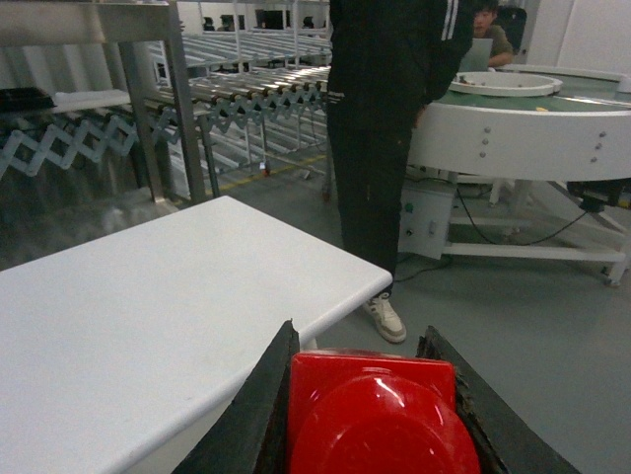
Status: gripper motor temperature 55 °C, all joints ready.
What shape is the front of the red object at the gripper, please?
Its front looks rounded, like a dome.
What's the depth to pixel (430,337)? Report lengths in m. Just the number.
0.088
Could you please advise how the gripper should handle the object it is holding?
Keep a steady, gentle grip on both sides so that the smooth, glossy object doesn't slip.
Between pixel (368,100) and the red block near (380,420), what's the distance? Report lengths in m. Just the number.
1.401
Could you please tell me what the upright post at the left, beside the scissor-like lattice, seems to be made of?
Shiny metal, possibly steel
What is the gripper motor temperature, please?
55 °C
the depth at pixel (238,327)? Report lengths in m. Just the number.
0.540
